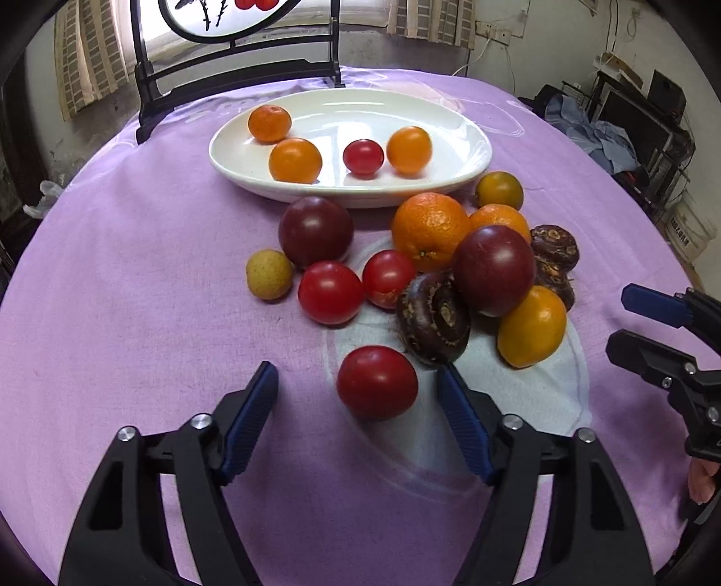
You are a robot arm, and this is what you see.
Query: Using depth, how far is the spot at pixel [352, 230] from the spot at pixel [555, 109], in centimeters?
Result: 122.8 cm
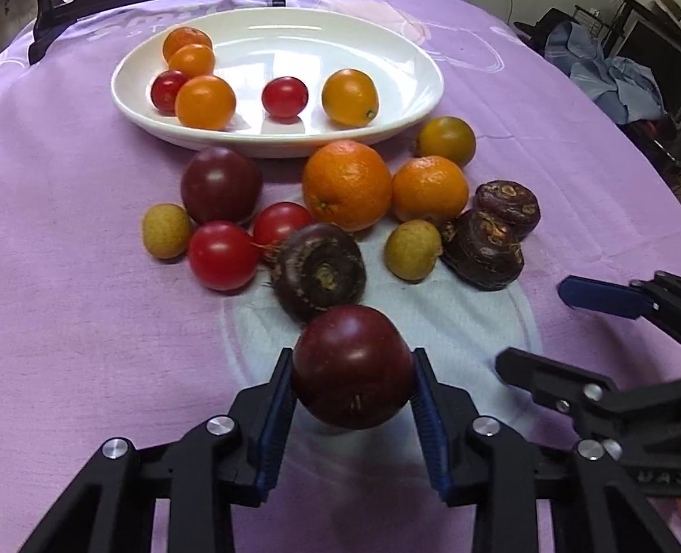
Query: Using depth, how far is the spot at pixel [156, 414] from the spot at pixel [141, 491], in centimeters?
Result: 6.3 cm
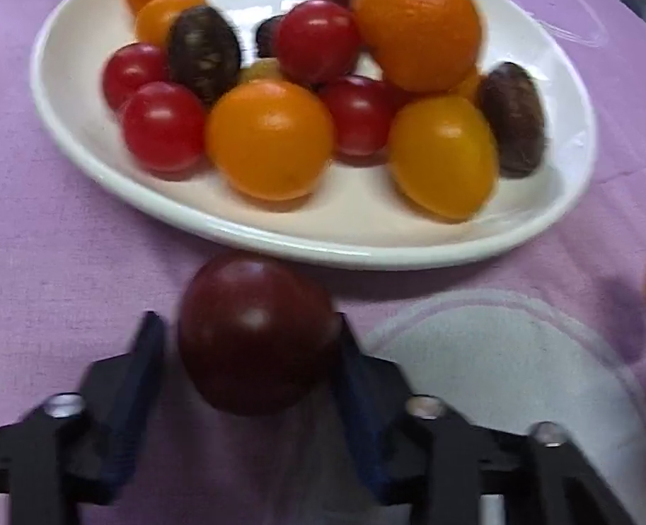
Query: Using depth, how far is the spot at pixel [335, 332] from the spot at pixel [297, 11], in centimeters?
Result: 10.0 cm
